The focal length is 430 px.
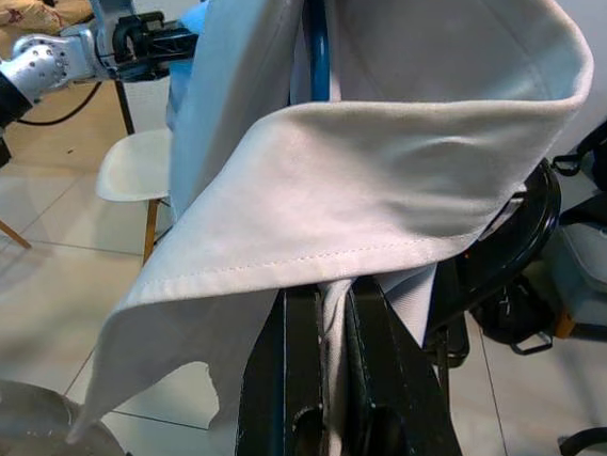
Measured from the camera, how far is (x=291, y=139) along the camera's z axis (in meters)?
0.09

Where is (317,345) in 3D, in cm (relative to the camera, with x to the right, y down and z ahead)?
(0.2, 1.9, 7.1)

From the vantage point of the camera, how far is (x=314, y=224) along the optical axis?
0.09 m

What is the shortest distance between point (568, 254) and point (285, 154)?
1134 mm

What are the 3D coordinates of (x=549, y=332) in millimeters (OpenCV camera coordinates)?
(633, 268, 1130)

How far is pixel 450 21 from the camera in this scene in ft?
0.31

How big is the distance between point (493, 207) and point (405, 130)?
26 mm

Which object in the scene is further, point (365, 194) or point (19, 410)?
point (19, 410)

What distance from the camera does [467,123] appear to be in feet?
0.26

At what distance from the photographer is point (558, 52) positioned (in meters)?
0.08

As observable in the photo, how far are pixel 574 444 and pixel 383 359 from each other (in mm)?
1097

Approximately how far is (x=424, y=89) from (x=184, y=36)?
0.33m

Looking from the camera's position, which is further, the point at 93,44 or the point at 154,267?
the point at 93,44

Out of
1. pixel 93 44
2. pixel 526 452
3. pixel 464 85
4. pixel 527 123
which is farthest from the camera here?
pixel 526 452

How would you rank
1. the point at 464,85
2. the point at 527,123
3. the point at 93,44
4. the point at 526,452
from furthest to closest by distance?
1. the point at 526,452
2. the point at 93,44
3. the point at 464,85
4. the point at 527,123

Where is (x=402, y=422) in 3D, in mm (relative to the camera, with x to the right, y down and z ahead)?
(14, 27, 62)

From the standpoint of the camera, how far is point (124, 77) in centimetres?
41.5

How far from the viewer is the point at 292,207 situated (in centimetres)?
8.7

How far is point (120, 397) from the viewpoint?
0.406ft

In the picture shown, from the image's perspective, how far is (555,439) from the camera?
0.97 m

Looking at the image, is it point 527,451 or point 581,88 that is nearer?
point 581,88

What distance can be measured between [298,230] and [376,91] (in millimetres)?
60

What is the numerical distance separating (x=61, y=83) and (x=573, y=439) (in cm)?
111.6
